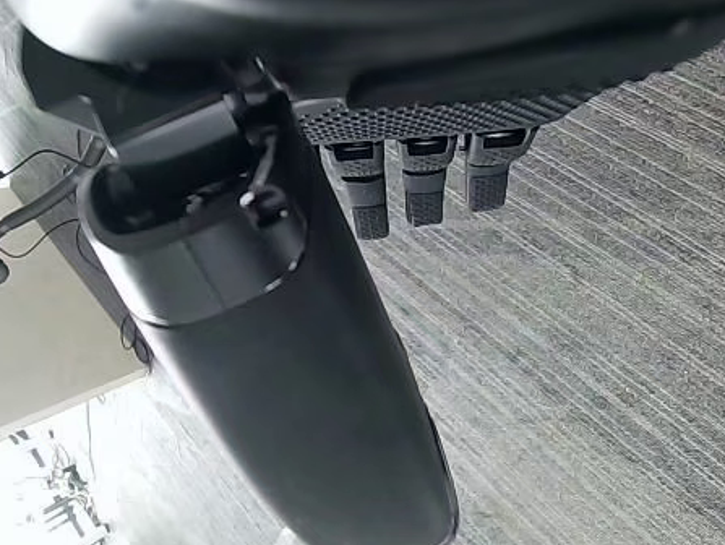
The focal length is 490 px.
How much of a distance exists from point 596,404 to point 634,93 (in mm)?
403

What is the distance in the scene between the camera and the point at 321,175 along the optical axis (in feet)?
0.223

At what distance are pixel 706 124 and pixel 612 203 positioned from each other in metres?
0.121

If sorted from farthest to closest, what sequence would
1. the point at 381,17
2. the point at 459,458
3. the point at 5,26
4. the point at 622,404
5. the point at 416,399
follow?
the point at 5,26 > the point at 459,458 > the point at 622,404 > the point at 416,399 > the point at 381,17

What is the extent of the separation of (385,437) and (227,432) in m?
0.025

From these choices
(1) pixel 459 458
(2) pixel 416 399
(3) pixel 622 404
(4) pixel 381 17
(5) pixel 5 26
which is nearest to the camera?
(4) pixel 381 17

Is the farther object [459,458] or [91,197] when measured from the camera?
[459,458]

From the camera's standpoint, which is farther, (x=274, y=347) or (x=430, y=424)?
(x=430, y=424)

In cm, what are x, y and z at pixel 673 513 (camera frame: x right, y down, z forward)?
(40.7, 31.6, 65.2)

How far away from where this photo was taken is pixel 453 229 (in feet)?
2.460

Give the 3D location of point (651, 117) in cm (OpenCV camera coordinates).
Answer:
(32.0, -17.2, 55.3)

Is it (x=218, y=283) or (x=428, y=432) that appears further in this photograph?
(x=428, y=432)

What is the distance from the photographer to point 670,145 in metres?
0.548

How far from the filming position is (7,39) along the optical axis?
62.11 inches

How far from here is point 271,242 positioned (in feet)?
0.201

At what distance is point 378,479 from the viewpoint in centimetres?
8.2

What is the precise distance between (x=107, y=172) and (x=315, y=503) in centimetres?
6.1

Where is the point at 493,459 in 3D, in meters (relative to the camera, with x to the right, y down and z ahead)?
(0.218, 0.312, 0.821)

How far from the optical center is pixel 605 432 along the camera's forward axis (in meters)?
0.684

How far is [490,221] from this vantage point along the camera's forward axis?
70.6 centimetres

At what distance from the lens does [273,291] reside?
0.064 m

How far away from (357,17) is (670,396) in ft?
2.324

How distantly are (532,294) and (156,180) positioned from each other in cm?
69.0
